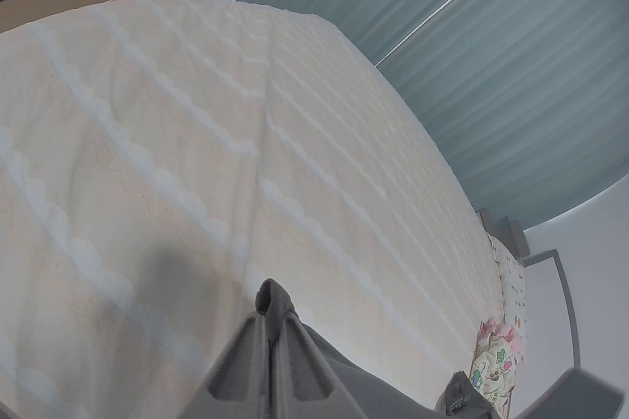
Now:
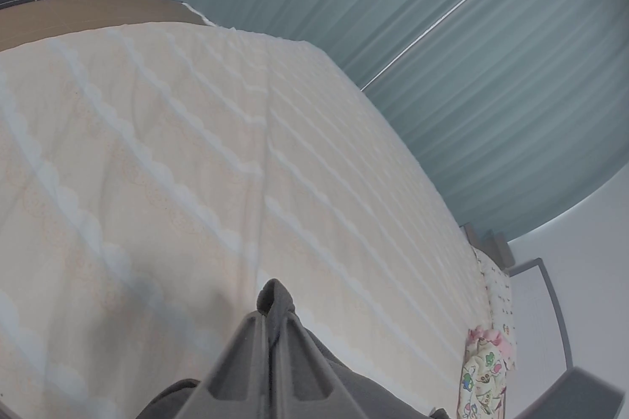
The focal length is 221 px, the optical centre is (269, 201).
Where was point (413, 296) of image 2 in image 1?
[426, 289]
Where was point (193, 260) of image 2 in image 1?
[172, 256]
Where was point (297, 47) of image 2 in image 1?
[305, 20]
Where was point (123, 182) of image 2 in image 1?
[96, 168]
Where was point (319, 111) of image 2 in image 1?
[328, 86]
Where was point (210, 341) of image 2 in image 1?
[190, 348]
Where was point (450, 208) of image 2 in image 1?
[466, 191]
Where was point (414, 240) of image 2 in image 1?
[429, 226]
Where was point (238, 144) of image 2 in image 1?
[232, 121]
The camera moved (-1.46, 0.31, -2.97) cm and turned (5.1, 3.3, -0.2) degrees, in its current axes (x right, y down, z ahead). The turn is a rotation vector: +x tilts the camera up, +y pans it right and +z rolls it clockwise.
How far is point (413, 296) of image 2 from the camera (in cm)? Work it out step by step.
In image 1: (426, 289)
Lens distortion: too large to triangulate
Depth ≈ 33.4 cm
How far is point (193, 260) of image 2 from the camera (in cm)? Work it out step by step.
In image 1: (172, 256)
Lens distortion: too large to triangulate
Depth ≈ 15.9 cm
